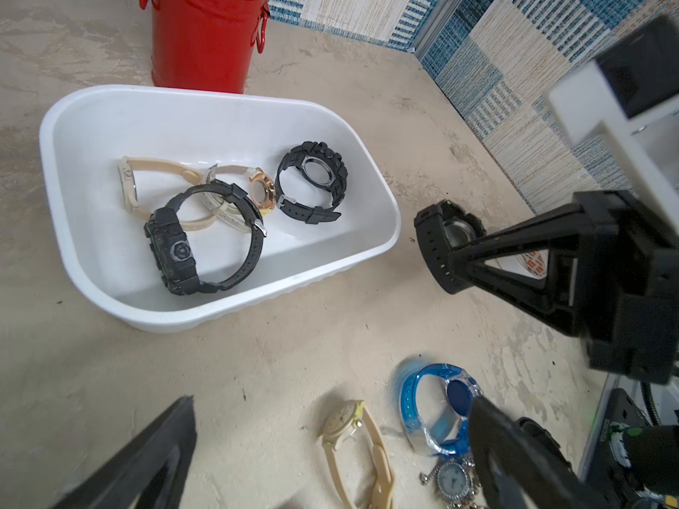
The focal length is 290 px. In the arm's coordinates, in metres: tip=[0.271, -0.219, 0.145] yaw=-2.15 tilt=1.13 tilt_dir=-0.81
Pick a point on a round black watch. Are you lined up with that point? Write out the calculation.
Round black watch: pixel (314, 177)
Where the gripper would land if lowered vertically: (249, 433)
Offset right in the picture ~ 0.029 m
Offset up in the picture ~ 0.231 m
Picture right, in the arm's axes = (cos(yaw), sin(yaw)) = (cos(-2.15), sin(-2.15)) = (-0.547, -0.837)
Picture up, in the arm's axes = (-sin(yaw), cos(yaw)) = (0.837, -0.547)
Move = offset right * picture right + offset up * picture up = 0.029 * (-0.547, -0.837) + 0.231 * (0.837, -0.547) = (0.177, -0.151) m
Target = tip + move = (0.271, -0.219) + (0.177, -0.151) = (0.448, -0.370) m
Length of the move = sqrt(0.177**2 + (-0.151)**2) = 0.233 m
Lined up (within 0.02 m)? 0.233 >= 0.02, so no
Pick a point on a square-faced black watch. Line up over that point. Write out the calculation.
Square-faced black watch: pixel (174, 251)
Where the gripper would land if lowered vertically: (249, 433)
Offset right in the picture ~ -0.071 m
Offset up in the picture ~ 0.084 m
Picture right, in the arm's axes = (cos(yaw), sin(yaw)) = (cos(-2.15), sin(-2.15)) = (-0.547, -0.837)
Picture up, in the arm's axes = (-sin(yaw), cos(yaw)) = (0.837, -0.547)
Move = offset right * picture right + offset up * picture up = -0.071 * (-0.547, -0.837) + 0.084 * (0.837, -0.547) = (0.109, 0.013) m
Target = tip + move = (0.271, -0.219) + (0.109, 0.013) = (0.380, -0.206) m
Length of the move = sqrt(0.109**2 + 0.013**2) = 0.110 m
Lined up to begin with (within 0.02 m)? 0.110 >= 0.02, so no
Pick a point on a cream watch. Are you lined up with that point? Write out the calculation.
Cream watch: pixel (129, 185)
Where the gripper would land if lowered vertically: (249, 433)
Offset right in the picture ~ -0.116 m
Offset up in the picture ~ 0.139 m
Picture right, in the arm's axes = (cos(yaw), sin(yaw)) = (cos(-2.15), sin(-2.15)) = (-0.547, -0.837)
Picture up, in the arm's axes = (-sin(yaw), cos(yaw)) = (0.837, -0.547)
Move = offset right * picture right + offset up * picture up = -0.116 * (-0.547, -0.837) + 0.139 * (0.837, -0.547) = (0.180, 0.021) m
Target = tip + move = (0.271, -0.219) + (0.180, 0.021) = (0.451, -0.198) m
Length of the move = sqrt(0.180**2 + 0.021**2) = 0.181 m
Lined up (within 0.02 m)? 0.181 >= 0.02, so no
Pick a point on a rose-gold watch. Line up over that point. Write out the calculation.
Rose-gold watch: pixel (259, 189)
Where the gripper would land if lowered vertically: (249, 433)
Offset right in the picture ~ -0.025 m (measured in the arm's xy plane; from this camera angle, the point appears right of the landing spot)
Offset up in the picture ~ 0.190 m
Picture right, in the arm's axes = (cos(yaw), sin(yaw)) = (cos(-2.15), sin(-2.15)) = (-0.547, -0.837)
Picture up, in the arm's axes = (-sin(yaw), cos(yaw)) = (0.837, -0.547)
Move = offset right * picture right + offset up * picture up = -0.025 * (-0.547, -0.837) + 0.190 * (0.837, -0.547) = (0.173, -0.083) m
Target = tip + move = (0.271, -0.219) + (0.173, -0.083) = (0.444, -0.302) m
Length of the move = sqrt(0.173**2 + (-0.083)**2) = 0.192 m
Lined up to begin with (within 0.02 m)? 0.192 >= 0.02, so no
